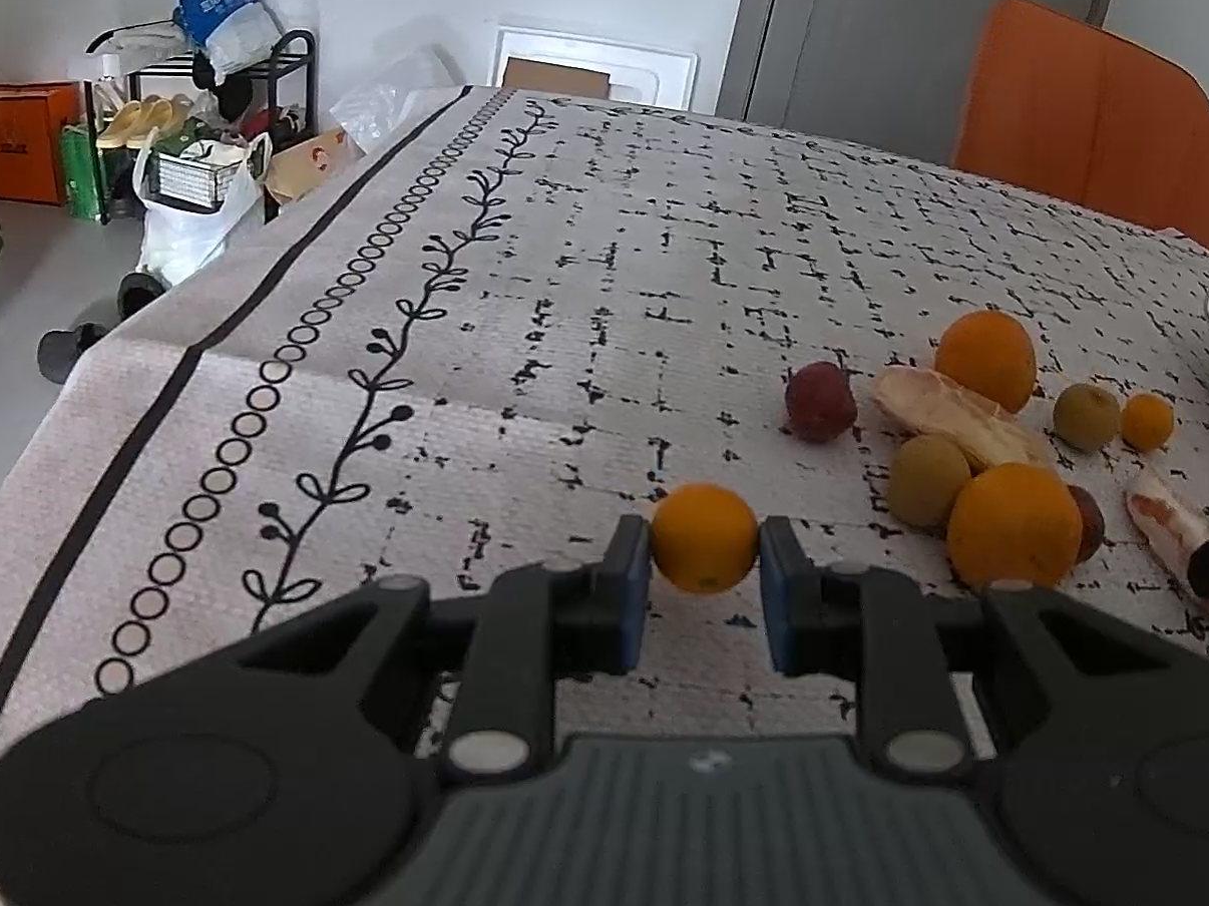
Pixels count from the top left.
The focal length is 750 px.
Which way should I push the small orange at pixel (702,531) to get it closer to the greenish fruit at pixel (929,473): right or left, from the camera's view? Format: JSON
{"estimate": "right"}
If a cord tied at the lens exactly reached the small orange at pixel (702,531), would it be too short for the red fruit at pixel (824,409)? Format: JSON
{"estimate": "yes"}
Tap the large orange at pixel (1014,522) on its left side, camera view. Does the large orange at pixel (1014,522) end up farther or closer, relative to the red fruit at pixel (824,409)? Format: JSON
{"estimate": "farther"}
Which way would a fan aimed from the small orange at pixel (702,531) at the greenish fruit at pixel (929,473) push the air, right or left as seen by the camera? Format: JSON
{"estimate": "right"}
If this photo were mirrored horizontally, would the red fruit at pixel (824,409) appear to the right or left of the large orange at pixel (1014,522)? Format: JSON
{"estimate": "right"}
